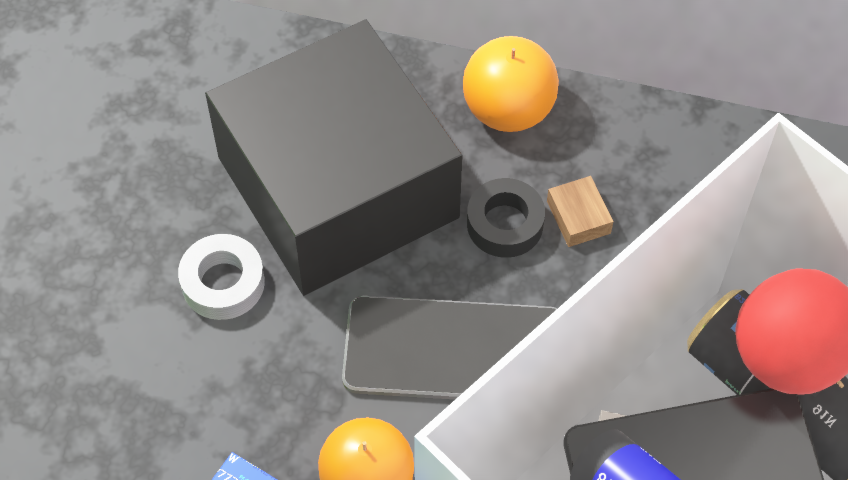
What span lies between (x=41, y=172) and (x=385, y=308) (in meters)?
0.285

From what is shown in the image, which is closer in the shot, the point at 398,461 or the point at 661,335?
the point at 398,461

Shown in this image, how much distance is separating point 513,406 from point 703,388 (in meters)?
0.215

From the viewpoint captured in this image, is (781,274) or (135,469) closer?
(781,274)

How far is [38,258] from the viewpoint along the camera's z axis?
3.705 ft

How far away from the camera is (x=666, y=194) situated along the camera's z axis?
3.798 feet

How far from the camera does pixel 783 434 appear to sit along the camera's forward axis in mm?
929

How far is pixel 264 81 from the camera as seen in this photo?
3.614 feet

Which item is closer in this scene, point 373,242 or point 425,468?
point 425,468

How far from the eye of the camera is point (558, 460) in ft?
3.443

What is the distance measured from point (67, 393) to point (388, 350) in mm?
224

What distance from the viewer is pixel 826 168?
0.919 metres

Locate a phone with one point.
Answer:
(429, 343)

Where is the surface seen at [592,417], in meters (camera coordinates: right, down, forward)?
(0.115, 0.122, 1.065)

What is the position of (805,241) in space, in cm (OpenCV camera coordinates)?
(24.2, 0.1, 98.6)

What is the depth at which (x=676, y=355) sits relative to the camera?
3.571 feet

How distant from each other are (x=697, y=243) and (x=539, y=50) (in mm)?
240

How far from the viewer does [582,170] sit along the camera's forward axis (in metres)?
1.168
